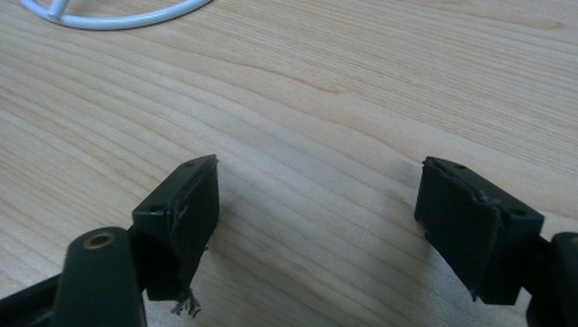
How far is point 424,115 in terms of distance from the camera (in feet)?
0.413

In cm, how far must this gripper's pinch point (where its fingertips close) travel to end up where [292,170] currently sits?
0.9

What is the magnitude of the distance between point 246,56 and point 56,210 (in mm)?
101

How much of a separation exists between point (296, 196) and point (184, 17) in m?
0.118

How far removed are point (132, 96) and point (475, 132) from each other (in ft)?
0.485

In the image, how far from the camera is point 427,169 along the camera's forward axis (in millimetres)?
88

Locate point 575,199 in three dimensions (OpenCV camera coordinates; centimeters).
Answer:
(10.6, 1.3, 10.8)

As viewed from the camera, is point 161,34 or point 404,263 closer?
point 404,263

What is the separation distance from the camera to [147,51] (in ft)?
0.476

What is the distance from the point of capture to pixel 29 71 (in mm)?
139

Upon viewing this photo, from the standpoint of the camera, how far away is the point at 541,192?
110mm

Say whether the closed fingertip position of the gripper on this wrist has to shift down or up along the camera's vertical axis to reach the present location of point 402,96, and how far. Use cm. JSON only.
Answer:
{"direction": "up", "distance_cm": 3.6}

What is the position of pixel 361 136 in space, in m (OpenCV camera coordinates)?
(0.030, -0.011, 0.121)

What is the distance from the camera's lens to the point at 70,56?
0.471 ft

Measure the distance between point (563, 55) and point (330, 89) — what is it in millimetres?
115

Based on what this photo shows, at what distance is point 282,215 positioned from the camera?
10.8cm

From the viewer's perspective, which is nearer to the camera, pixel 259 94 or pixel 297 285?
pixel 297 285

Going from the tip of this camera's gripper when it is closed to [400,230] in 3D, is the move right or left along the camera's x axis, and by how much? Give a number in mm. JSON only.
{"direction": "right", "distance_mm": 31}

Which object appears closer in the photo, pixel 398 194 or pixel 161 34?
pixel 398 194

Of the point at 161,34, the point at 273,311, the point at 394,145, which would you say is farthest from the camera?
the point at 161,34

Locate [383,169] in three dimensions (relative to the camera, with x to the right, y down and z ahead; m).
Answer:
(0.037, 0.002, 0.114)

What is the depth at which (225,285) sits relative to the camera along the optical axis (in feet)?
0.320

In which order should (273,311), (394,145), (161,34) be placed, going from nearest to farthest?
(273,311) → (394,145) → (161,34)

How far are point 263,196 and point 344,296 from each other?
1.72 inches

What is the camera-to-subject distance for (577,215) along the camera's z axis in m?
0.106

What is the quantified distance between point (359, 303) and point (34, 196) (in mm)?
122

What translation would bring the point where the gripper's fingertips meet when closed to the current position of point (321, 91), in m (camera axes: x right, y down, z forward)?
(0.006, -0.038, 0.020)
